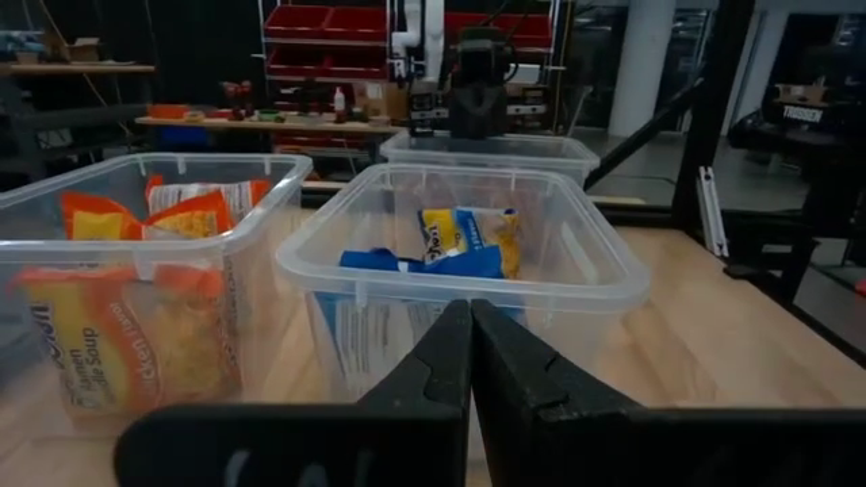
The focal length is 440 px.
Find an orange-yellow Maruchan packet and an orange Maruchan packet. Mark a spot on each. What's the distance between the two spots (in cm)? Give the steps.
Orange-yellow Maruchan packet: pixel (98, 218), depth ≈ 31.5 cm
Orange Maruchan packet: pixel (196, 218), depth ≈ 33.8 cm
Difference in the image plane ≈ 6.0 cm
Depth difference = 33.8 - 31.5 = 2.3 cm
Straight-line distance = √(difference in the image plane² + depth difference²) = √(6.0² + 2.3²) = 6.4 cm
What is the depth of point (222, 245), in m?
0.236
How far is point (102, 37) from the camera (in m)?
3.317
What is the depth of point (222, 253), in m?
0.237
